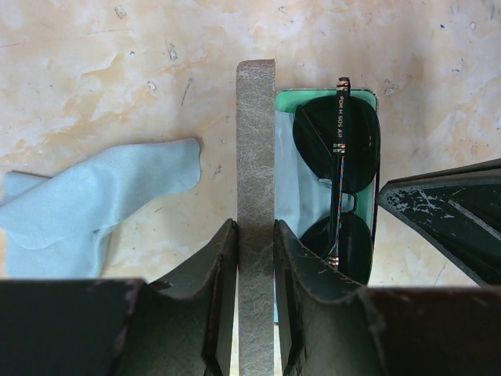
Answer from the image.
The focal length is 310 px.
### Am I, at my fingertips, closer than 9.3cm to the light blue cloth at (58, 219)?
Nope.

